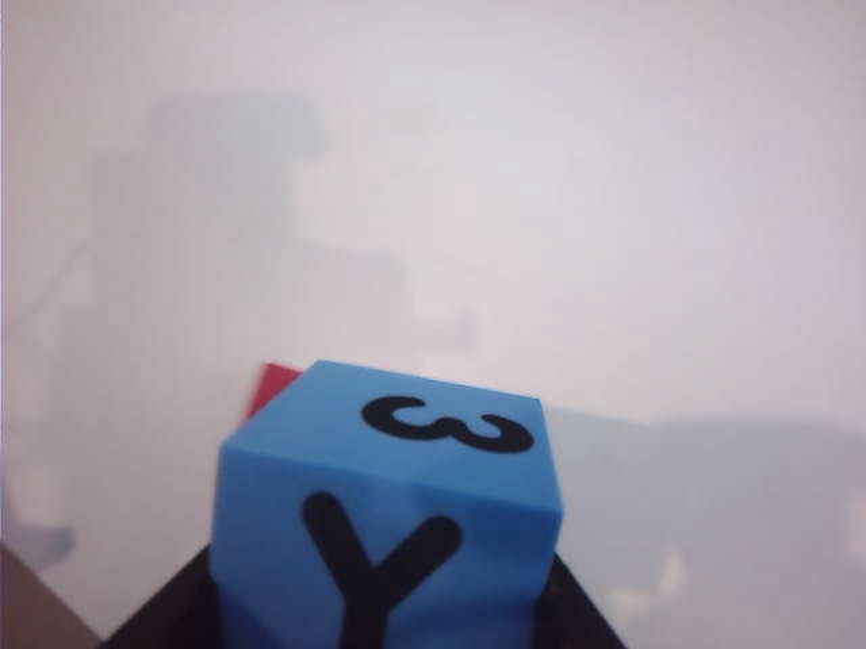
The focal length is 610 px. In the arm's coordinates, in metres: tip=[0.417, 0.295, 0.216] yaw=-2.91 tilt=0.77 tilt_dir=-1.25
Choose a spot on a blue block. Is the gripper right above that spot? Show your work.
Blue block: at (386, 514)
Where the gripper would land: (383, 561)
Gap right in the image ≈ 0.002 m
Gap up in the image ≈ 0.007 m
Image right, in the arm's axes = (cos(yaw), sin(yaw)) = (cos(-2.91), sin(-2.91)) = (-0.973, -0.230)
Image up, in the arm's axes = (-sin(yaw), cos(yaw)) = (0.230, -0.973)
Move = gap right × image right + gap up × image up = 0.002 × (-0.973, -0.230) + 0.007 × (0.230, -0.973) = (0.000, -0.007) m
Goal = tip + move = (0.417, 0.295) + (0.000, -0.007) = (0.417, 0.288) m
Length of the move = √(0.000² + (-0.007)²) = 0.007 m
Lined up (within 0.02 m)? 0.007 < 0.02, so yes
